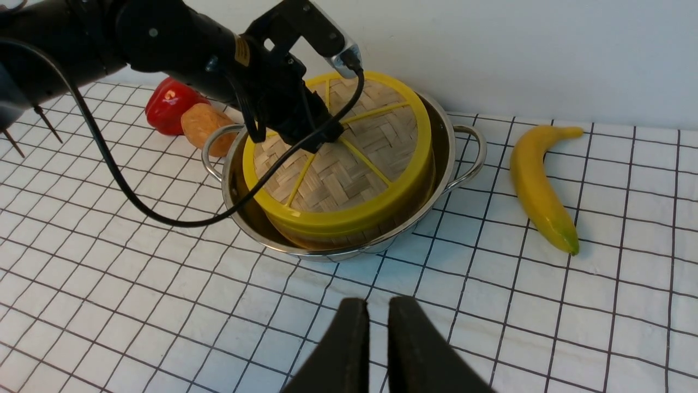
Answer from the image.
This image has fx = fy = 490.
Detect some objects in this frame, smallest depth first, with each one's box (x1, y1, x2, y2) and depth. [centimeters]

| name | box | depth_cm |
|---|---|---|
| yellow banana | [510, 126, 583, 255] | 54.7 |
| metal pot | [202, 92, 487, 262] | 57.5 |

